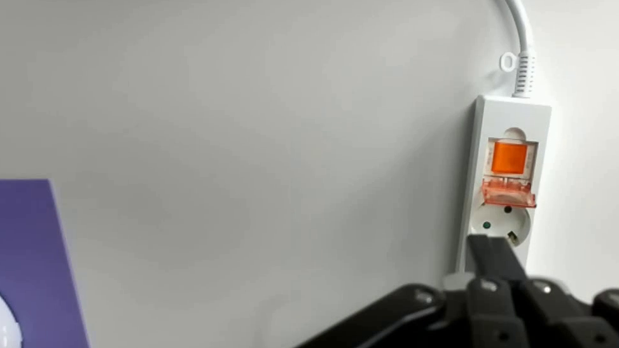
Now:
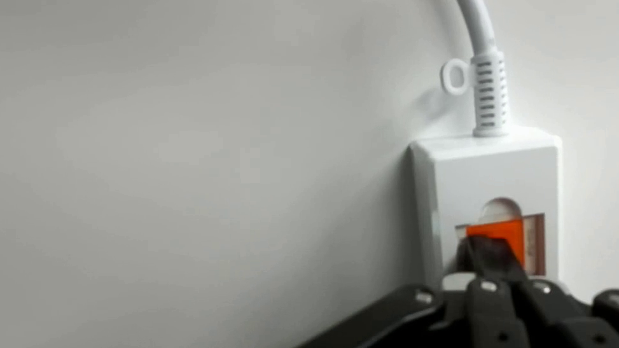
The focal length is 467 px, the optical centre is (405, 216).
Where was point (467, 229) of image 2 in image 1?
[495, 144]
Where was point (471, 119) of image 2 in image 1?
[512, 87]
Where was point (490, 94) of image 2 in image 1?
[524, 74]
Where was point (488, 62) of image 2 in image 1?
[526, 56]
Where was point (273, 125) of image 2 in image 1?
[405, 77]
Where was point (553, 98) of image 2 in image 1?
[566, 81]
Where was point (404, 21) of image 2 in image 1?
[483, 29]
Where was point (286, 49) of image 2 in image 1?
[419, 38]
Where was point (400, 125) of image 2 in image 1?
[473, 86]
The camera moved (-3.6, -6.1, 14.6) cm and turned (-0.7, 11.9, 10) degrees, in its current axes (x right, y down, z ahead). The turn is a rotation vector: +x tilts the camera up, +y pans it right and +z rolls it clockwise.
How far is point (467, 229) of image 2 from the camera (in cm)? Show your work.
Same point in image 1: (495, 144)
Lens distortion: small
Corrected for the turn = (495, 144) rotated by (0.7, -11.9, -10) degrees = (383, 133)
Shift in y = 133 - 229 = -96 px
Pixels from centre = 133 - 216 = -83 px
Depth = (focal length * move down - pixels from centre * move ahead) / shift = (467 * (-6.1) - (-83) * 14.6) / (-96) = (-2848.7 - (-1211.8)) / (-96) = -1636.9 / (-96) = 17.1 cm
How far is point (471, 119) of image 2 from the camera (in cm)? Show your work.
Same point in image 1: (512, 87)
Lens distortion: small
Corrected for the turn = (512, 87) rotated by (0.7, -11.9, -10) degrees = (390, 76)
Shift in x = 390 - 471 = -81 px
Pixels from centre = 390 - 405 = -15 px
Depth = (focal length * move right - pixels from centre * move ahead) / shift = (467 * (-3.6) - (-15) * 14.6) / (-81) = (-1681.2 - (-219)) / (-81) = -1462.2 / (-81) = 18.1 cm
